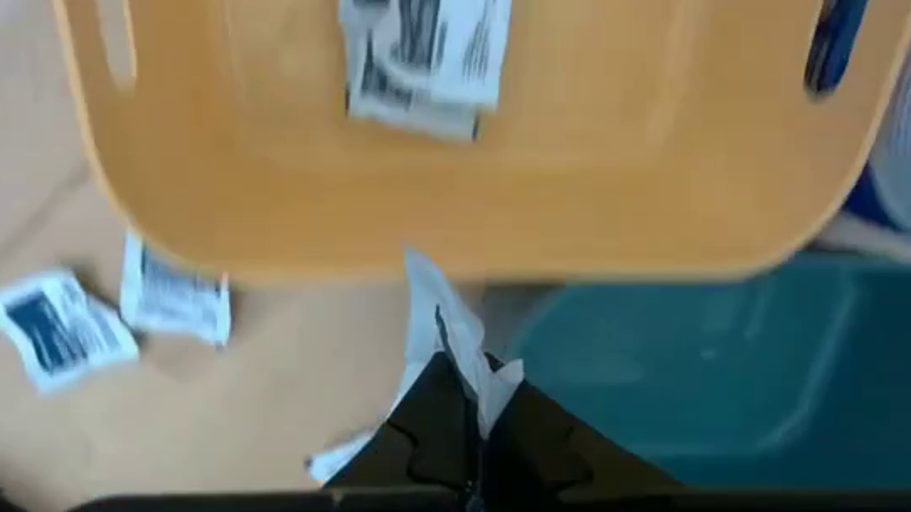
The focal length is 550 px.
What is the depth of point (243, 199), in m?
0.18
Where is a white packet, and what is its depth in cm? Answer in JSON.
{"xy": [73, 339], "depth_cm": 23.0}
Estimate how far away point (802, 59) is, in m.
0.16
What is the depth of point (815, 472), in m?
0.27
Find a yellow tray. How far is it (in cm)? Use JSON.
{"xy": [660, 164], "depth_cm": 21.3}
